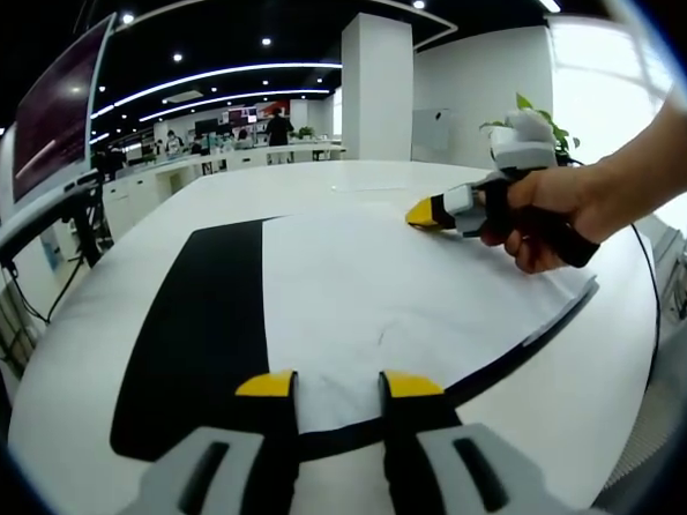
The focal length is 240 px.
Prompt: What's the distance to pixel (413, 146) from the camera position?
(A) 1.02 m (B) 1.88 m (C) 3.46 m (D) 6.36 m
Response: C

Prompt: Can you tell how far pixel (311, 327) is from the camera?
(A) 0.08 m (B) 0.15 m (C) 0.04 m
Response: B

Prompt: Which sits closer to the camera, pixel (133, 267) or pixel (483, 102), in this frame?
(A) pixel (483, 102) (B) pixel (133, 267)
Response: B

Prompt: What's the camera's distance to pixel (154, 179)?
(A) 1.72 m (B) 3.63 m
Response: A

